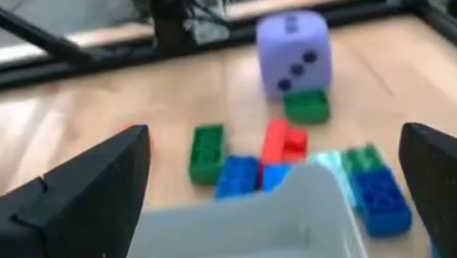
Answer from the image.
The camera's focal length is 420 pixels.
Suppose the robot is aiming for the purple die at pixel x=292, y=32 but is positioned above the green brick at pixel x=208, y=155 by mistake. To fix this, should it move right or left?
Answer:
Right.
Starting a slow upward pan at the bottom of the picture, which would a viewer see before the other: the purple die at pixel x=292, y=32 or the blue brick at pixel x=241, y=167?
Answer:
The blue brick.
A tight bounding box around the purple die at pixel x=292, y=32 must grow to also include the green brick at pixel x=208, y=155. Which side edge has to be pushed outward, the left or right one?
Answer:
Left.
